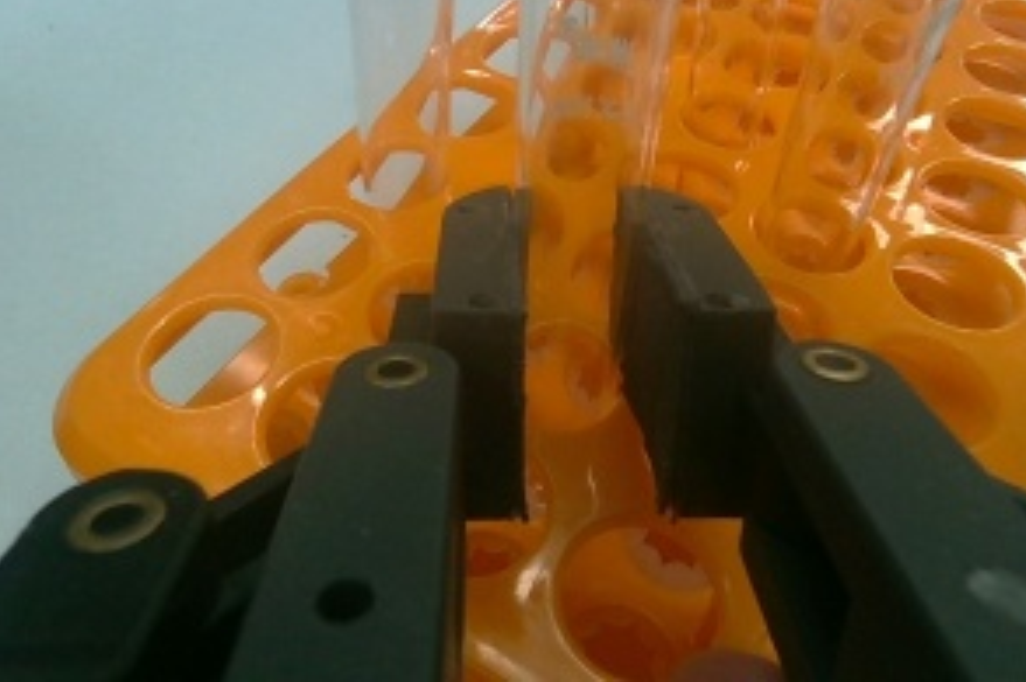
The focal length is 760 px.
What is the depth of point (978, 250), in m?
0.12
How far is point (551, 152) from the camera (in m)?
0.08
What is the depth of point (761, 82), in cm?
15.3
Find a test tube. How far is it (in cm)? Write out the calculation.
Position in the image: (393, 36)
Edge pixels: (351, 24), (449, 24)
Size in pixels = 449 - 351 = 98 px
Physical size ≈ 1.4 cm
Distance = focal length · physical size / size in pixels = 760 · 1.4 / 98 = 10.9 cm
